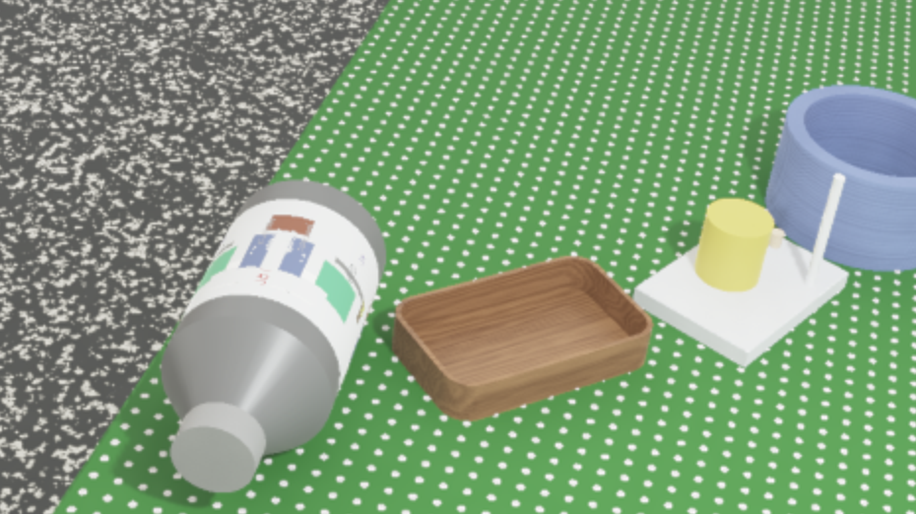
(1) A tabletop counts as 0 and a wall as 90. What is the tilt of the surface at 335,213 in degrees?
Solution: 23
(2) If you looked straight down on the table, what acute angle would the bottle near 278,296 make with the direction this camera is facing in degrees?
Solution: 6
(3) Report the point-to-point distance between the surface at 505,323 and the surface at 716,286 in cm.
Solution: 10
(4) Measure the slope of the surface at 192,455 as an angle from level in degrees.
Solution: 90
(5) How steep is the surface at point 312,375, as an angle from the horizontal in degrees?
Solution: 65
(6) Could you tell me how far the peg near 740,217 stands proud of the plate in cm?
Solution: 3
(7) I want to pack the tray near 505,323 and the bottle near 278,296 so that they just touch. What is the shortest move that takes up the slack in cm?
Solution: 1
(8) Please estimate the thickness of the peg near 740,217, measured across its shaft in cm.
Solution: 3
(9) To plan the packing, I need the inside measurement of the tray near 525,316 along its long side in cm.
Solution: 10
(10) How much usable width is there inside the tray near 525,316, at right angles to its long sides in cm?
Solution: 6
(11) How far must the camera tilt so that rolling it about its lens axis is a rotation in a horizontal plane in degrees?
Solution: 55
